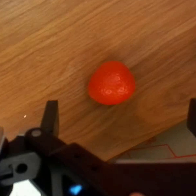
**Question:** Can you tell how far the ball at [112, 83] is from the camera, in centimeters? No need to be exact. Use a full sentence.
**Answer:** Relative to the camera, the ball at [112, 83] sits at a depth of 23 cm.

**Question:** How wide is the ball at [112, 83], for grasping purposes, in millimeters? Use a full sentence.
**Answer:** The span of the ball at [112, 83] from edge to edge is 42 mm.

